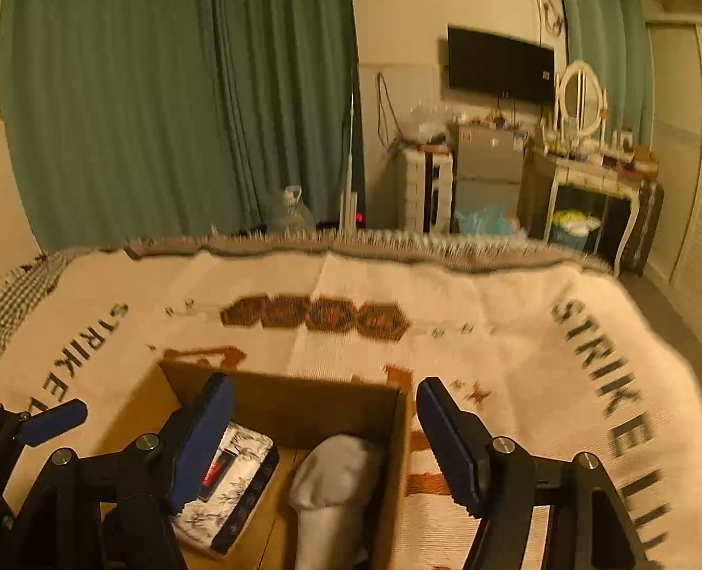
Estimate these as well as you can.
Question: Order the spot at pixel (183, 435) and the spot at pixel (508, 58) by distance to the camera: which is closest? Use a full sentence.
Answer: In the depth comparison of the spot at pixel (183, 435) and the spot at pixel (508, 58), the closer one is the spot at pixel (183, 435).

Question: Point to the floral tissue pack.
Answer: (244, 481)

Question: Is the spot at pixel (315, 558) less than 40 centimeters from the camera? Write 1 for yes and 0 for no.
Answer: 1

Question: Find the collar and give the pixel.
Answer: I can't see the collar here.

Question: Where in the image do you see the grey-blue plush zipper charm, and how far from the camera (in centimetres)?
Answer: No grey-blue plush zipper charm in view, so I can't say.

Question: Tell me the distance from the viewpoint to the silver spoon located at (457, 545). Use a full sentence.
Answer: I don't see any silver spoon in this image.

